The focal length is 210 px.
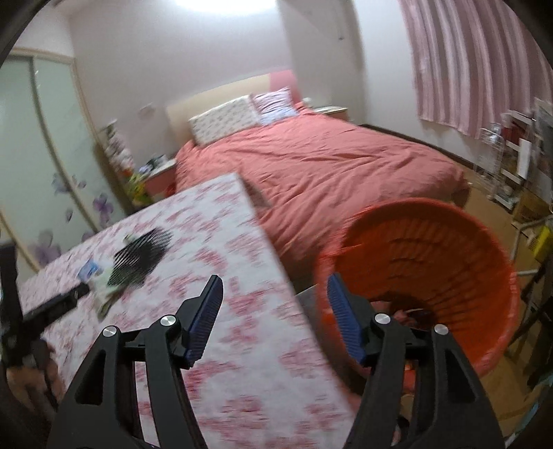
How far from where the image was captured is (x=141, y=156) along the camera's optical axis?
1.97m

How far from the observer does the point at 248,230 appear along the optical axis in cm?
31.1

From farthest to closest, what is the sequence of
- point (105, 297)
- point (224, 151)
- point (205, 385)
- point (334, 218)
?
point (224, 151) > point (334, 218) > point (105, 297) > point (205, 385)

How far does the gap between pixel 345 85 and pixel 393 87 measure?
26.36 inches

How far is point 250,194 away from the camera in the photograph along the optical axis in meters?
0.56

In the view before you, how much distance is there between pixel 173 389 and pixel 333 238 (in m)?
0.25

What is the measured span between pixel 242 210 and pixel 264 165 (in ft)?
2.94

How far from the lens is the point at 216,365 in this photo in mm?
161

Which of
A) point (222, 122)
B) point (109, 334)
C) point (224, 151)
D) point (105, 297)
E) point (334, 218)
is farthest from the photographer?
point (222, 122)

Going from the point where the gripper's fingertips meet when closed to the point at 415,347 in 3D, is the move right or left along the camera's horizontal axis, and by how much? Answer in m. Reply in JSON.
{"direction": "right", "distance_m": 0.053}

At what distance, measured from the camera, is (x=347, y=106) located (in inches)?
99.63

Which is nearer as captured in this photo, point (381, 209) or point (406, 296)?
point (381, 209)

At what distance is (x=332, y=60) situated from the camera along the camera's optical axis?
2106 mm

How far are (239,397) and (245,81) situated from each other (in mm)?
2487

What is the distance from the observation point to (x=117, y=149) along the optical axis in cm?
166.6

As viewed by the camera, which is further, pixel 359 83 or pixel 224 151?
pixel 359 83

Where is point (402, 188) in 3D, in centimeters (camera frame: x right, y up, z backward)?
(49.6, 14.5, -73.0)

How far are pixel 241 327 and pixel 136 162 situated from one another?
2493mm

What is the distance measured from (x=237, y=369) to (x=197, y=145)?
7.003 ft

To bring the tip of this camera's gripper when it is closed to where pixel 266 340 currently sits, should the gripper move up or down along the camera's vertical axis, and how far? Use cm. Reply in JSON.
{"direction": "down", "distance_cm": 6.9}

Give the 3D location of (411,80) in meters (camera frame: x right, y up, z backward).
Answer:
(1.574, 1.678, -1.690)

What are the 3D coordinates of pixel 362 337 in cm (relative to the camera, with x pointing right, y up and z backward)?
(3.3, -4.3, -6.9)

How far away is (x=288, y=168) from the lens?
1.08 meters

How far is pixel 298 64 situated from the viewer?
2.03m

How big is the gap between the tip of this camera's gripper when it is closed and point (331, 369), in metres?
0.10

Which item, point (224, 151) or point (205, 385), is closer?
point (205, 385)

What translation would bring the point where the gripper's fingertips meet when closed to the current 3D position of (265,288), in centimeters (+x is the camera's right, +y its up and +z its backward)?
(-1.2, -3.2, -9.3)
